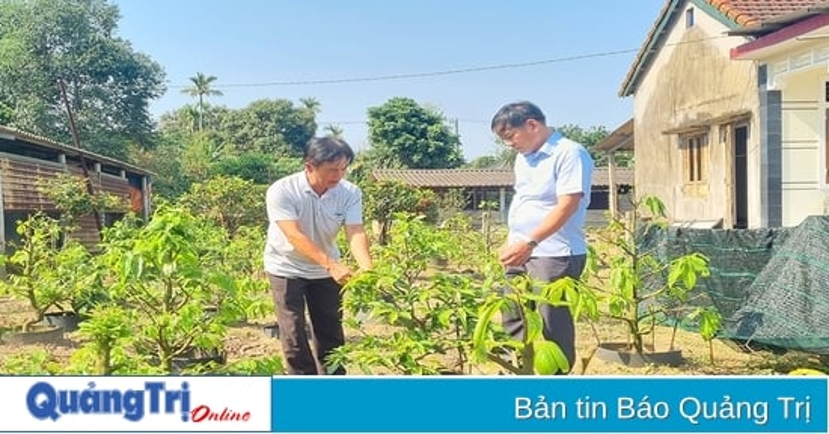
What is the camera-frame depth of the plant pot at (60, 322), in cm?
741.4
